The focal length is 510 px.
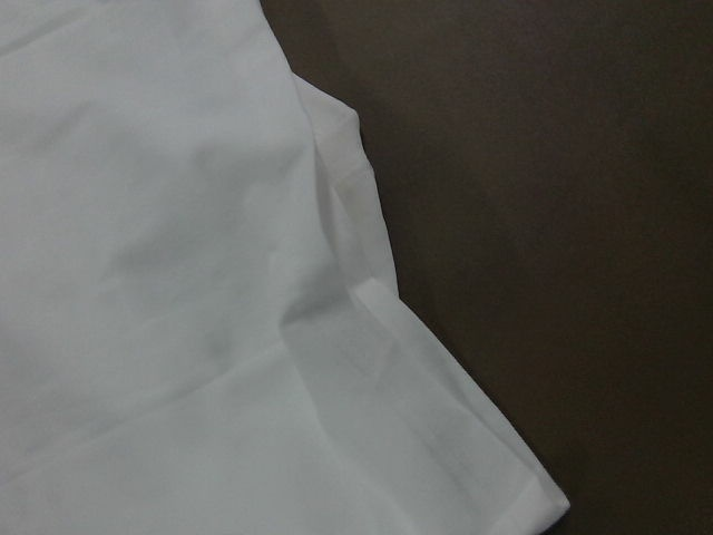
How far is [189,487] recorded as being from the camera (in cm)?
23.9

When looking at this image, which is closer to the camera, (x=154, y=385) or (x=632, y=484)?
(x=632, y=484)

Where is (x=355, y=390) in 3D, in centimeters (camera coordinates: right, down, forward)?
(-0.1, 5.2, 21.6)

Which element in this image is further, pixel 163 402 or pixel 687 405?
pixel 163 402

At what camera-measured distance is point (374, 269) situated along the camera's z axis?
0.223 metres

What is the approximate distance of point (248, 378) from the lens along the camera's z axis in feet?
0.773

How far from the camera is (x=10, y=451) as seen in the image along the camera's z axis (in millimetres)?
271

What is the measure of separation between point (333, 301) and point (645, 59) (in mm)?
156

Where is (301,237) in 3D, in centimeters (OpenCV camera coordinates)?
(-2.4, -1.2, 22.1)

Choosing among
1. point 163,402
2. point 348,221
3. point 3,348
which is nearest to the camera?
point 348,221

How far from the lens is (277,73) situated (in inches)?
9.48

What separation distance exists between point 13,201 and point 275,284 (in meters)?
0.181

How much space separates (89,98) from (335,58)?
0.143m

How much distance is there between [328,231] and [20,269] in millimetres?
190

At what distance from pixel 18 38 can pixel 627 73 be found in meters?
0.330

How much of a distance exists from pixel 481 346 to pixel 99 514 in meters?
0.204

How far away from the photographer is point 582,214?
20.0 centimetres

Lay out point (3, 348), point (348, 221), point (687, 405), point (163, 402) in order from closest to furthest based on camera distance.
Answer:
point (687, 405) < point (348, 221) < point (163, 402) < point (3, 348)

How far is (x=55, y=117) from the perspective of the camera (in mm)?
291

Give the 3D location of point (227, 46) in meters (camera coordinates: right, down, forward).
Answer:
(-0.064, -0.109, 0.255)

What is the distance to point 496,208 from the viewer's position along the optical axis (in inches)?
8.29

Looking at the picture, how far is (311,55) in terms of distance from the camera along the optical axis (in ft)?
0.802
